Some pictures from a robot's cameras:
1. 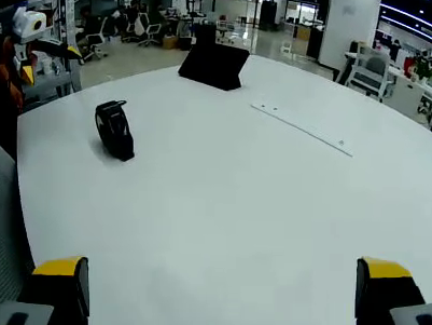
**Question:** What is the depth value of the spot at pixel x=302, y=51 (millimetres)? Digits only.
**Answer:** 5045

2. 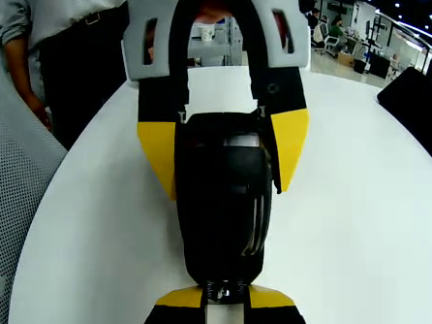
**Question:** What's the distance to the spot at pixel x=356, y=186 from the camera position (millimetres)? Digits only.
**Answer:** 173

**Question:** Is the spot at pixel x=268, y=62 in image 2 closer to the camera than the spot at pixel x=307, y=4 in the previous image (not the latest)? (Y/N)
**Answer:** Y.

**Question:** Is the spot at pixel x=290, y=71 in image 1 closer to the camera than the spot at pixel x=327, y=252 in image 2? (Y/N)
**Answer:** N.

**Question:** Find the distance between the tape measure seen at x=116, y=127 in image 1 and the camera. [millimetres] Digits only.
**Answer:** 355

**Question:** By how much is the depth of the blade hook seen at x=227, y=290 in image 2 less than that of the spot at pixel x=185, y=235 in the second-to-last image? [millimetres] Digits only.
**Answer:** 181

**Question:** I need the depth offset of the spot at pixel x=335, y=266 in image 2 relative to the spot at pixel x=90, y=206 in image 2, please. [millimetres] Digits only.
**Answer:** -48

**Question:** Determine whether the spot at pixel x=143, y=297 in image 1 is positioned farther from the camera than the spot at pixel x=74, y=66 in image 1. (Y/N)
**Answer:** N.

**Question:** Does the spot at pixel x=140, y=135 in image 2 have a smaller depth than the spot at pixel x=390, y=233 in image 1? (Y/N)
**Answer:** Y.

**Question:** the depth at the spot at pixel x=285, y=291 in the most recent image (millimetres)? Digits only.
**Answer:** 109

